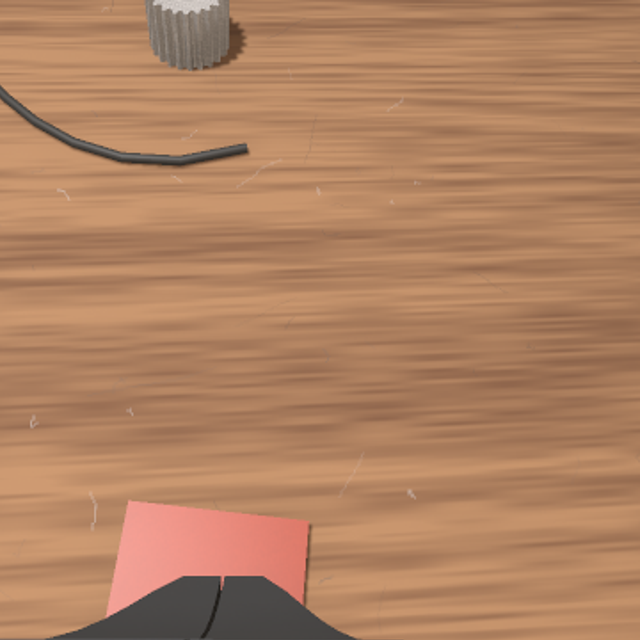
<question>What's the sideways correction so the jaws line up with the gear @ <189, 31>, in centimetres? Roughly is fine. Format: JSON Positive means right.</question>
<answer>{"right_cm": -2}</answer>
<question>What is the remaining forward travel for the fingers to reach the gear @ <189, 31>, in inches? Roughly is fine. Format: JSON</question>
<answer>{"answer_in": 4}</answer>
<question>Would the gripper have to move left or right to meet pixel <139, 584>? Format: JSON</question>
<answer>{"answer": "left"}</answer>
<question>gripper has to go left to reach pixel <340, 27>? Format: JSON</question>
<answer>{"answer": false}</answer>
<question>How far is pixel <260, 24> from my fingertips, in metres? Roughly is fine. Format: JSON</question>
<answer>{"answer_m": 0.21}</answer>
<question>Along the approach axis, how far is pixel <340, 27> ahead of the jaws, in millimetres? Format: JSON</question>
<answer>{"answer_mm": 123}</answer>
